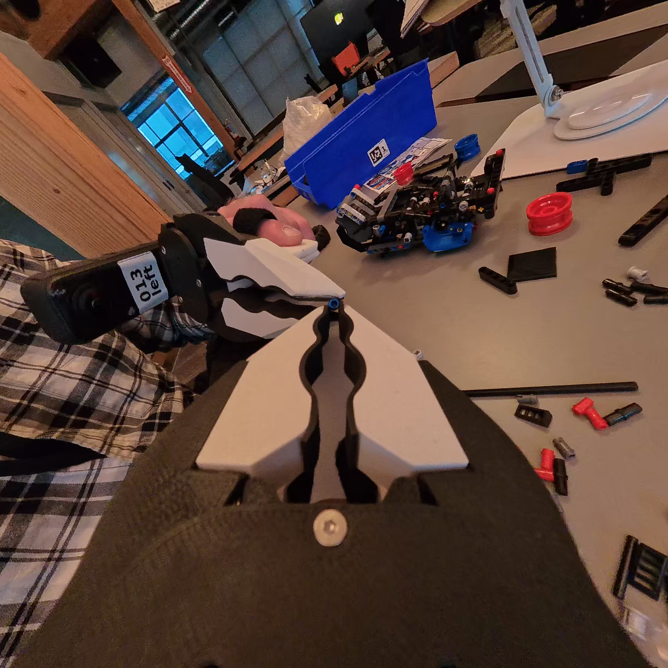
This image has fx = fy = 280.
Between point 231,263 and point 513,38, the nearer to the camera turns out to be point 231,263.
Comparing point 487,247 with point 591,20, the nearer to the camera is point 487,247.
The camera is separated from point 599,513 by 13 cm.
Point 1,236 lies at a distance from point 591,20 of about 480 cm.
